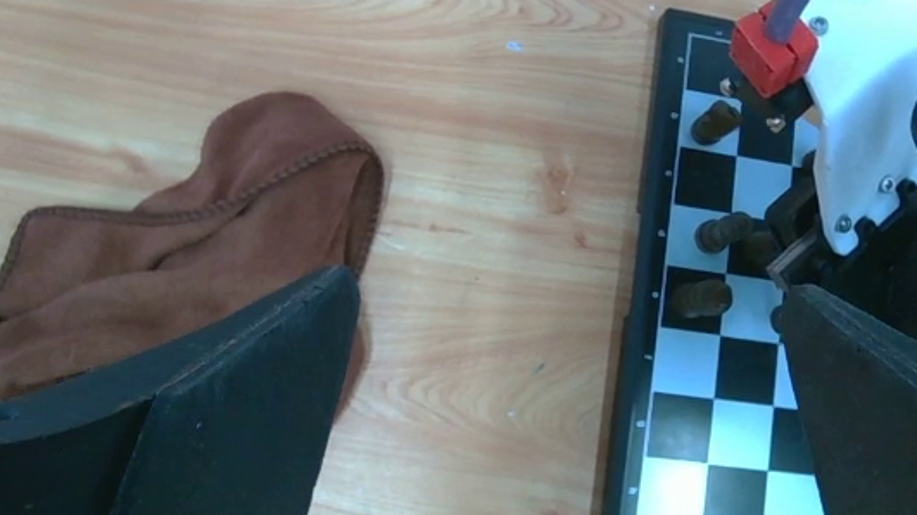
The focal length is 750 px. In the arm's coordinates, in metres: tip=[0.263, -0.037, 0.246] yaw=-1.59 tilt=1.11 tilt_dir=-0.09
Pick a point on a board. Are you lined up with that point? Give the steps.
Board: at (712, 498)
Spot straight below the gripper: (498, 344)
Gap right in the picture ≈ 0.107 m
Gap up in the picture ≈ -0.072 m
Picture right, in the arm's axes = (cos(yaw), sin(yaw)) = (cos(-1.59), sin(-1.59)) = (-0.019, -1.000)
Picture up, in the arm's axes = (-sin(yaw), cos(yaw)) = (1.000, -0.019)
Move = gap right × picture right + gap up × picture up = 0.107 × (-0.019, -1.000) + (-0.072) × (1.000, -0.019) = (-0.074, -0.106) m
Target = tip + move = (0.263, -0.037) + (-0.074, -0.106) = (0.189, -0.143) m
Distance to move = √((-0.074)² + (-0.106)²) = 0.129 m
Lined up (within 0.02 m)? 0.129 ≥ 0.02, so no
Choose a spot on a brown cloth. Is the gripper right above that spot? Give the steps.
Brown cloth: at (118, 280)
Spot straight below the gripper: (498, 344)
Gap right in the picture ≈ -0.169 m
Gap up in the picture ≈ 0.021 m
Picture right, in the arm's axes = (cos(yaw), sin(yaw)) = (cos(-1.59), sin(-1.59)) = (-0.019, -1.000)
Picture up, in the arm's axes = (-sin(yaw), cos(yaw)) = (1.000, -0.019)
Move = gap right × picture right + gap up × picture up = -0.169 × (-0.019, -1.000) + 0.021 × (1.000, -0.019) = (0.024, 0.169) m
Target = tip + move = (0.263, -0.037) + (0.024, 0.169) = (0.287, 0.132) m
Distance to move = √(0.024² + 0.169²) = 0.171 m
Lined up (within 0.02 m)? 0.171 ≥ 0.02, so no
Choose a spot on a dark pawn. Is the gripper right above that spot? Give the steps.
Dark pawn: at (701, 298)
Spot straight below the gripper: (498, 344)
Gap right in the picture ≈ 0.090 m
Gap up in the picture ≈ 0.022 m
Picture right, in the arm's axes = (cos(yaw), sin(yaw)) = (cos(-1.59), sin(-1.59)) = (-0.019, -1.000)
Picture up, in the arm's axes = (-sin(yaw), cos(yaw)) = (1.000, -0.019)
Move = gap right × picture right + gap up × picture up = 0.090 × (-0.019, -1.000) + 0.022 × (1.000, -0.019) = (0.020, -0.090) m
Target = tip + move = (0.263, -0.037) + (0.020, -0.090) = (0.283, -0.127) m
Distance to move = √(0.020² + (-0.090)²) = 0.092 m
Lined up (within 0.02 m)? 0.092 ≥ 0.02, so no
